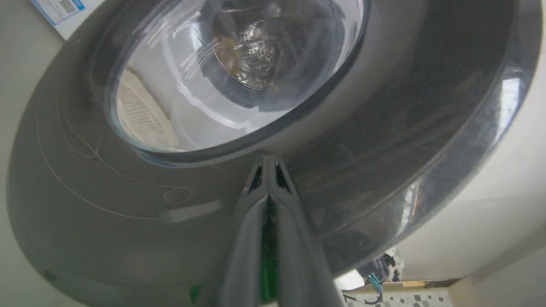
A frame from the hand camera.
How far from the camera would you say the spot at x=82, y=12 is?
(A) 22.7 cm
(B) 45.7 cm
B
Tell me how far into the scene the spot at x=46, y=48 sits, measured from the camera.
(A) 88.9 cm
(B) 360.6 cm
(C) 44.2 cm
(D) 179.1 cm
C
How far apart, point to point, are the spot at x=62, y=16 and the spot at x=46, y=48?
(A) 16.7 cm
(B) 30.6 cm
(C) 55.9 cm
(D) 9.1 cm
D
